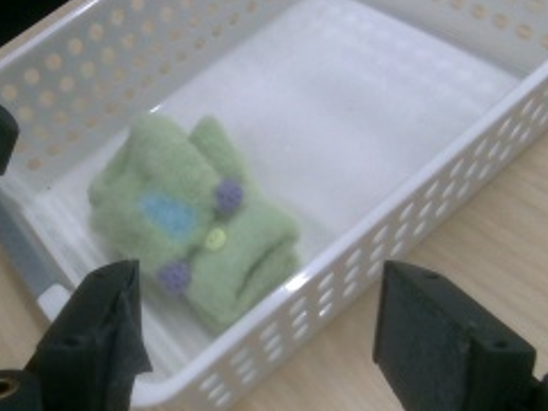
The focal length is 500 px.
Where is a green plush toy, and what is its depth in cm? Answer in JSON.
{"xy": [186, 218], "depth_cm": 22.8}
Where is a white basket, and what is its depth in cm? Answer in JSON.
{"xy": [380, 92], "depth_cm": 30.1}
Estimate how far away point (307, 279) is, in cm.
16.4
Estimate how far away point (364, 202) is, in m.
0.268
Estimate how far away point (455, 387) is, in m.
0.074
